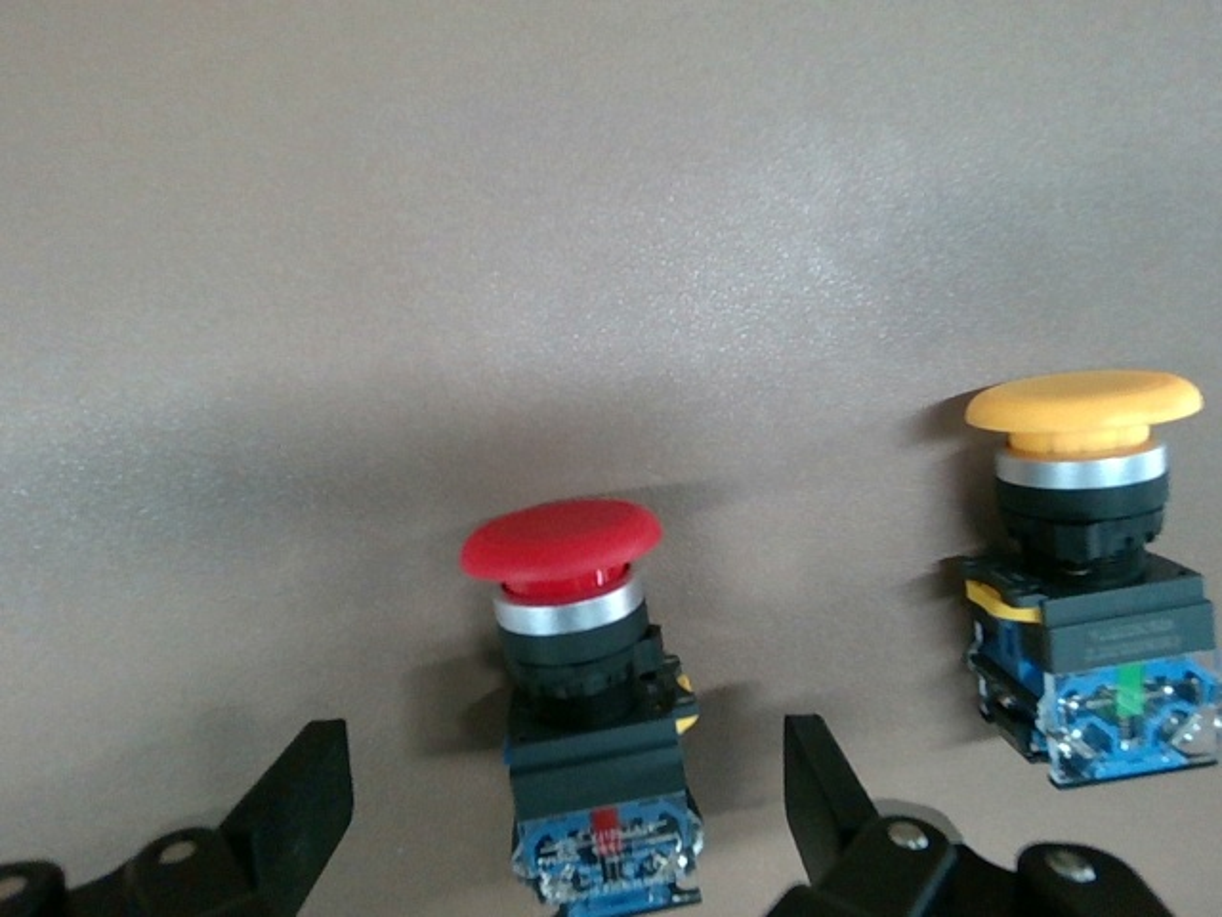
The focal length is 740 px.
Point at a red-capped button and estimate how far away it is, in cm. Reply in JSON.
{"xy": [569, 549], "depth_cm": 13.4}
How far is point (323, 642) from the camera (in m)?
0.16
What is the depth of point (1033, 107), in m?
0.15
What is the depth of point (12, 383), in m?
0.15
